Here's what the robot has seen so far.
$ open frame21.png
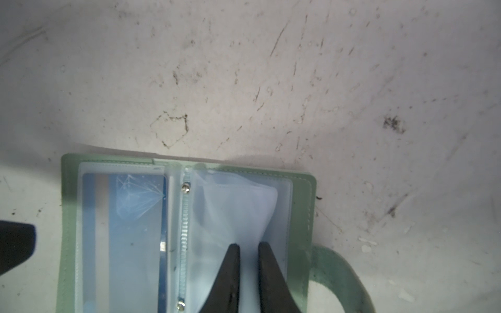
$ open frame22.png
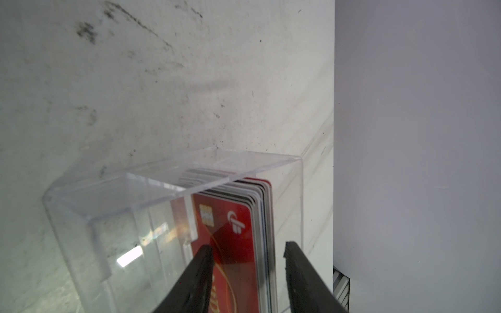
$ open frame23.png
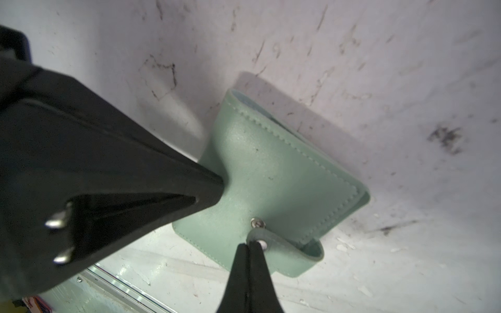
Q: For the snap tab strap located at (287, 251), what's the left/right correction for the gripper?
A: Approximately 2 centimeters to the right.
